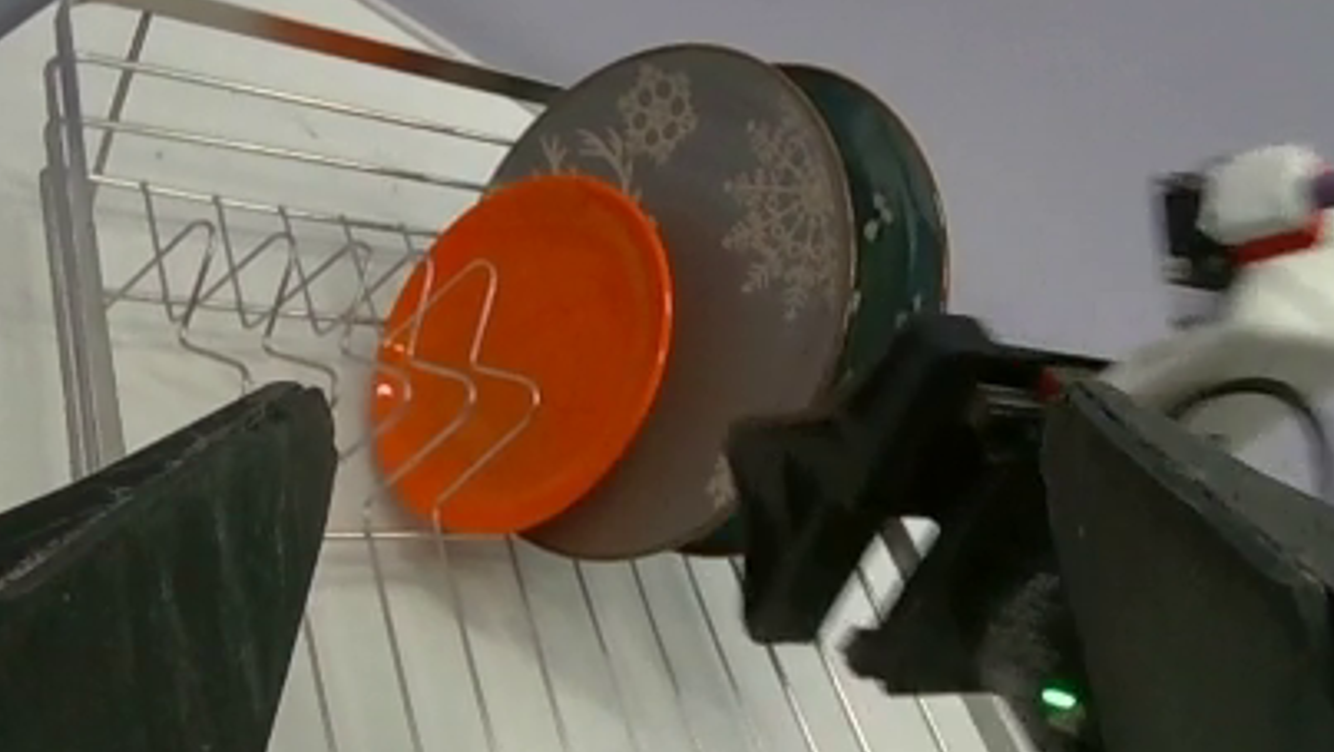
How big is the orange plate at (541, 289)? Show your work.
True size ≈ 14.9 cm
Opposite edges: (438, 525), (608, 184)
Size in pixels = √((608 − 438)² + (525 − 184)²) = 381 px
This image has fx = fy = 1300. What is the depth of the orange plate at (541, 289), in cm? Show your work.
Depth = focal length × true size ÷ size in pixels = 1300 × 14.9 ÷ 381 = 50.8 cm
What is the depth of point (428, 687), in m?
0.465
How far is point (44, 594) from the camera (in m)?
0.089
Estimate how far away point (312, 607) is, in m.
0.461
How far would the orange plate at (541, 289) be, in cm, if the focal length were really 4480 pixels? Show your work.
Depth = focal length × true size ÷ size in pixels = 4480 × 14.9 ÷ 381 = 175.2 cm
